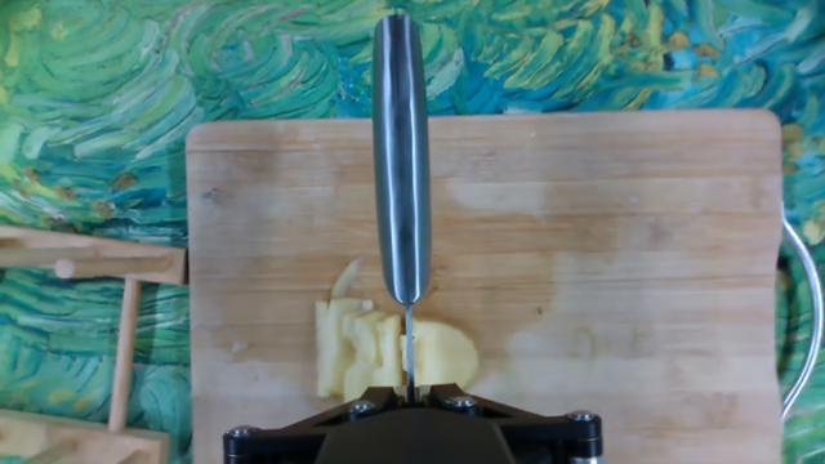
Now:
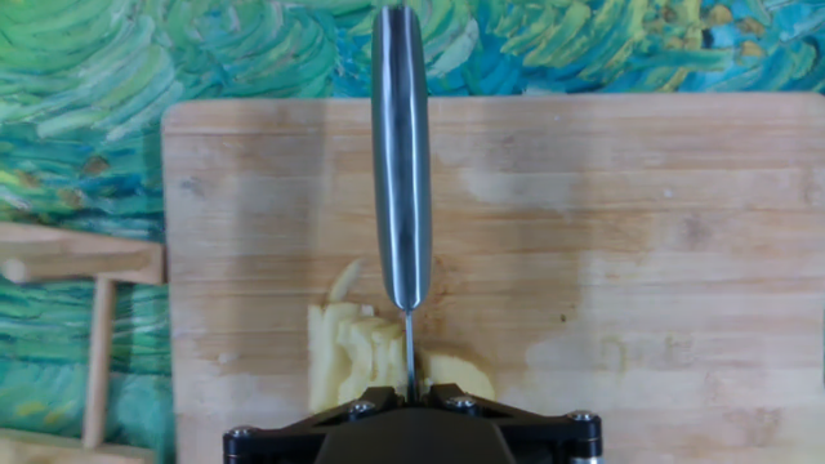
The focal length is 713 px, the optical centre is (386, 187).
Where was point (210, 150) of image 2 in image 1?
[228, 164]
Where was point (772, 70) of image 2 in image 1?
[726, 89]
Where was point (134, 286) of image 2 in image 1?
[159, 286]
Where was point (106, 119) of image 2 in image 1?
[136, 140]
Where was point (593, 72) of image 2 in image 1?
[566, 93]
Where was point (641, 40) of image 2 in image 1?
[609, 64]
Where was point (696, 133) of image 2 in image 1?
[656, 147]
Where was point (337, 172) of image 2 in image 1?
[339, 182]
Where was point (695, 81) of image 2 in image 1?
[658, 100]
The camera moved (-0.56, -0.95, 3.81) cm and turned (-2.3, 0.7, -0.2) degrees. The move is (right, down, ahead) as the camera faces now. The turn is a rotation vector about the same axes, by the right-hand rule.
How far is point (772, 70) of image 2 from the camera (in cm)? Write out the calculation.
Match in image 1: (726, 89)
Lens distortion: too large to triangulate
Estimated depth ≈ 30.8 cm
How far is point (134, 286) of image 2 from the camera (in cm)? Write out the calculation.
Match in image 1: (159, 286)
Lens distortion: too large to triangulate
Estimated depth ≈ 32.5 cm
